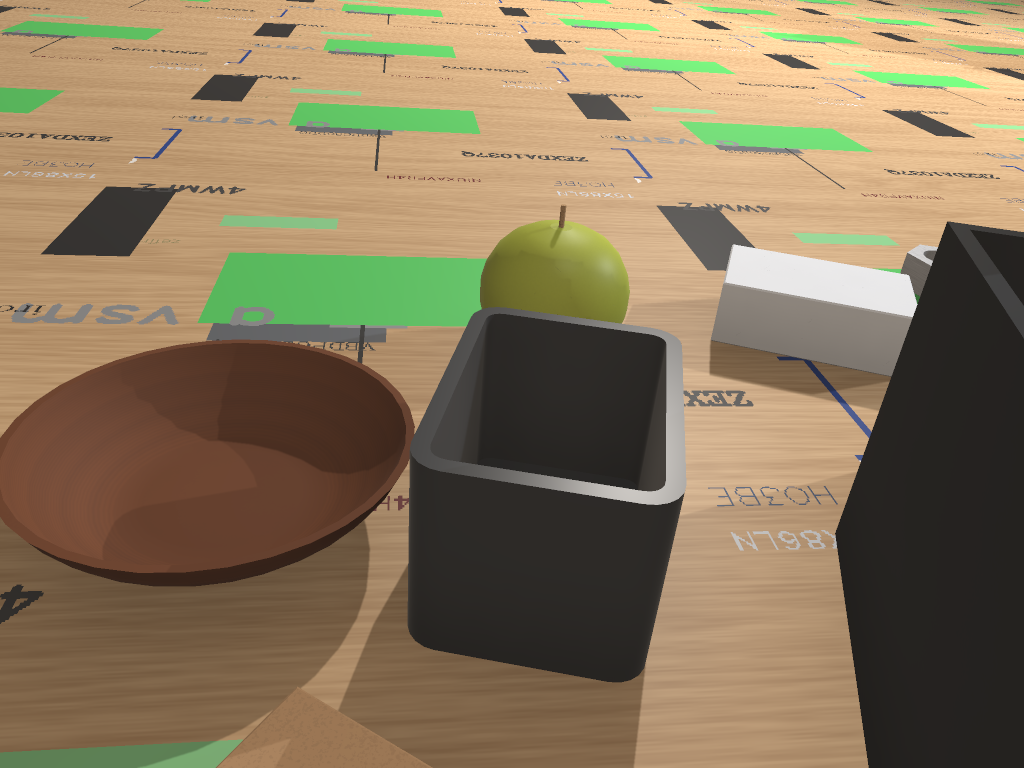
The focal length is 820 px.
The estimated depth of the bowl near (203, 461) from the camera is 12.0 inches.
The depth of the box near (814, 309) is 16.0 inches.
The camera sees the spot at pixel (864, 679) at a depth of 9.3 inches.
